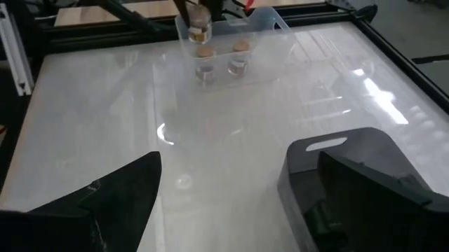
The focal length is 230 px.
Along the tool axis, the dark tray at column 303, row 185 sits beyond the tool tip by 0.17 m.
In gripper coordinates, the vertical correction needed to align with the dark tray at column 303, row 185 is 0.13 m down.
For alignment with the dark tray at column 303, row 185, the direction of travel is right.
